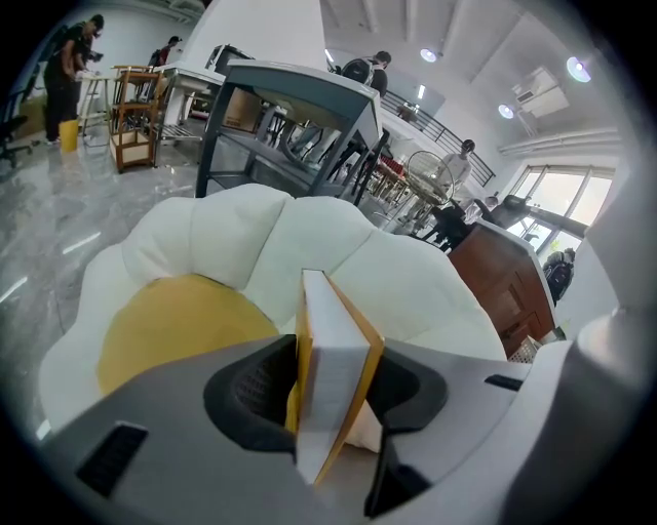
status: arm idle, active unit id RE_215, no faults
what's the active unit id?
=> RE_215
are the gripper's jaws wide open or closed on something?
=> closed on something
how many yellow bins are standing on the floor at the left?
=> there's one yellow bin.
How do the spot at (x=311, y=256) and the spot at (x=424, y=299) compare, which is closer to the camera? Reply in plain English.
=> The spot at (x=424, y=299).
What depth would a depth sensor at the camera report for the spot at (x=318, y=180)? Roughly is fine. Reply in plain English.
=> It's roughly 46cm from the lens.
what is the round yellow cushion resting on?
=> the white puffy seat
